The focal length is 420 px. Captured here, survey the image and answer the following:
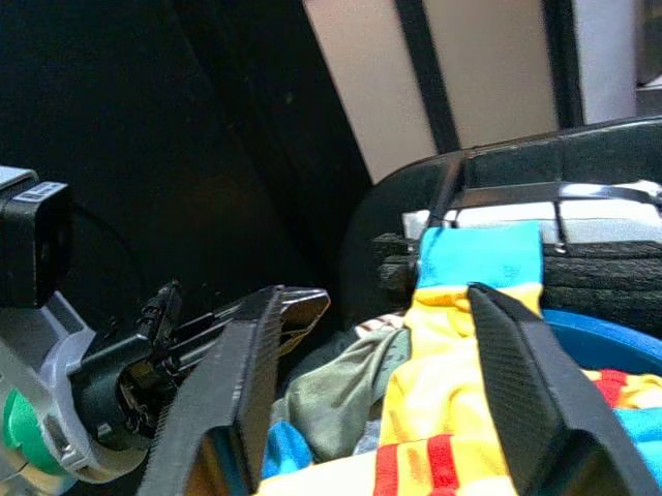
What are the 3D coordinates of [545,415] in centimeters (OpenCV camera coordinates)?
(3.6, 2.9, 6.9)

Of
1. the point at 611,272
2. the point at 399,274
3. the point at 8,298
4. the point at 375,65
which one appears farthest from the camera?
the point at 375,65

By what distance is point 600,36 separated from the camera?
3.129 feet

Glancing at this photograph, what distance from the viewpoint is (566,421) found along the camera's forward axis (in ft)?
0.215

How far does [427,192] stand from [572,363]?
351 mm

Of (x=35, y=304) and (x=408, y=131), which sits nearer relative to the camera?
(x=35, y=304)

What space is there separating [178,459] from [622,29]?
1.275 meters

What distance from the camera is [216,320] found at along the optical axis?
203mm

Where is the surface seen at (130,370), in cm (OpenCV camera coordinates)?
(-8.6, 5.5, 17.7)

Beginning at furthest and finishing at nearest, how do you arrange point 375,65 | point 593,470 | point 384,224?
point 375,65 > point 384,224 > point 593,470

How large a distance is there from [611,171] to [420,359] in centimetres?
20.9

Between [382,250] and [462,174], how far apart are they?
100 mm

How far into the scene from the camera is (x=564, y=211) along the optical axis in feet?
0.991

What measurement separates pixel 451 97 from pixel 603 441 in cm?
92.8

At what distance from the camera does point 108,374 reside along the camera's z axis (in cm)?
17.2

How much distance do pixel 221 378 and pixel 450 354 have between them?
17.9 centimetres

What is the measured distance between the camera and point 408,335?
0.284 meters

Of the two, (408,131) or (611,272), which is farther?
(408,131)

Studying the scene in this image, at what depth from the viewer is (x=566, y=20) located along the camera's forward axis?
906 mm

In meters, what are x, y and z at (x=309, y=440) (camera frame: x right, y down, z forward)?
(-0.013, 0.123, 0.255)

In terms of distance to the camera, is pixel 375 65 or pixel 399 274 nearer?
pixel 399 274

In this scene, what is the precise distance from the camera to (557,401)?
2.69 inches

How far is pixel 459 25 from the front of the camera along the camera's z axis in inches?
33.83
